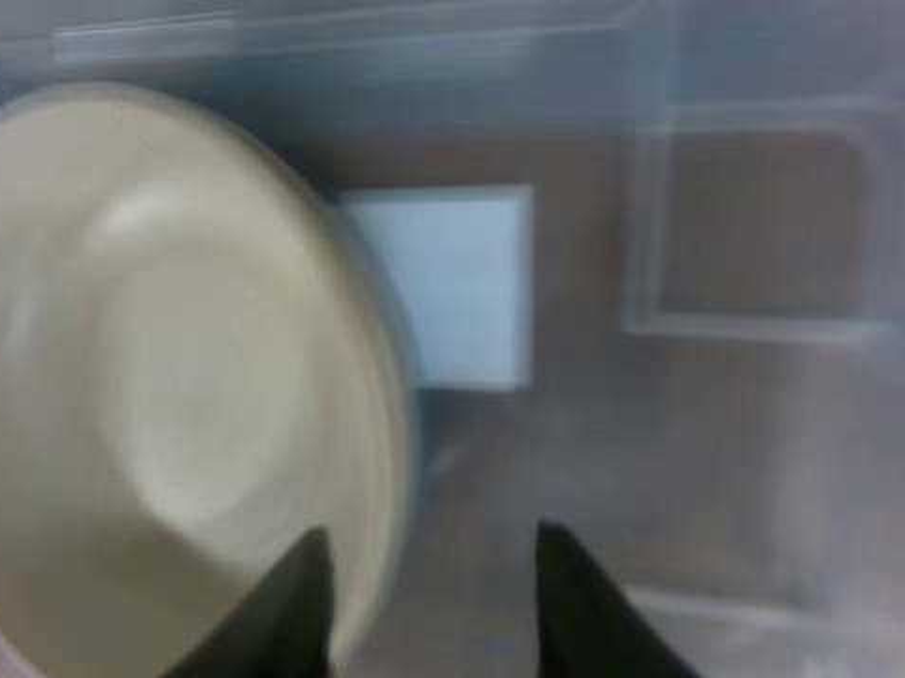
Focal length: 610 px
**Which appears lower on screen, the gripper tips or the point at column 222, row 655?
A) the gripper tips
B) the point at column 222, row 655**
B

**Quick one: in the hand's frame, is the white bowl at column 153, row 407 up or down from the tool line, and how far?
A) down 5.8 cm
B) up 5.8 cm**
A

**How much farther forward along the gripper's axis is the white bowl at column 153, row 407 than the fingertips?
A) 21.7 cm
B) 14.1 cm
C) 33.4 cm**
B

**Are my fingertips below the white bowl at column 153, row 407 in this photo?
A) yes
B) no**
A

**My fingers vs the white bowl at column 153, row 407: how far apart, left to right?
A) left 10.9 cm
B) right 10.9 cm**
A

